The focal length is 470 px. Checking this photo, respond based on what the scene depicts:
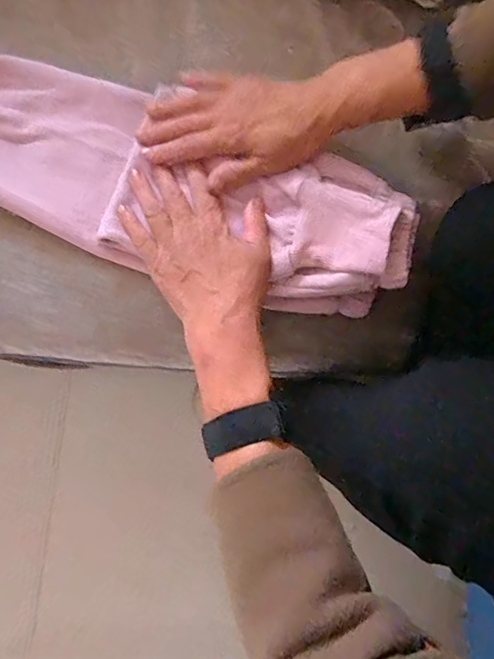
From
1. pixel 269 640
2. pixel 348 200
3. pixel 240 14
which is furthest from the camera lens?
pixel 240 14

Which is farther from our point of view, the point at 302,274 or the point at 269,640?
the point at 302,274

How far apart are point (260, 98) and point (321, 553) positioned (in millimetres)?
339

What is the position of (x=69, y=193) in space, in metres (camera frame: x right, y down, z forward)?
(-0.159, -0.125, 0.403)

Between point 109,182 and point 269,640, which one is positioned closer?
point 269,640

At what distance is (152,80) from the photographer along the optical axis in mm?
423

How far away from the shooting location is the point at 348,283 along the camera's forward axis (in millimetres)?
375

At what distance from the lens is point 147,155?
401 millimetres

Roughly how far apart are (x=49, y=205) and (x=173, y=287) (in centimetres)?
13.8

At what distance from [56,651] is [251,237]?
0.72m

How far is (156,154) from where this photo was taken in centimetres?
39.8

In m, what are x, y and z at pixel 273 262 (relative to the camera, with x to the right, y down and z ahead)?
(0.022, -0.060, 0.385)

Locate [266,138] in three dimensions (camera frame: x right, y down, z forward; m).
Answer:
(0.015, -0.160, 0.371)

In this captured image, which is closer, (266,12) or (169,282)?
(169,282)

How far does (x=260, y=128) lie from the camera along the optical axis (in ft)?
1.23

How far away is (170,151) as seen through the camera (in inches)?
15.58

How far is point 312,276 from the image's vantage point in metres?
0.38

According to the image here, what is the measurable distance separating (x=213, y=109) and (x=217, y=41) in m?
0.09

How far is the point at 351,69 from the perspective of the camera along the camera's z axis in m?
0.35

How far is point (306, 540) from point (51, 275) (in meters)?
0.30

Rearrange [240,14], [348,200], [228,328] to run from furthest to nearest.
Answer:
[240,14] > [348,200] > [228,328]

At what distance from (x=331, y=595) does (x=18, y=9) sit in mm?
561

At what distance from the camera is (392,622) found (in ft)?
0.87
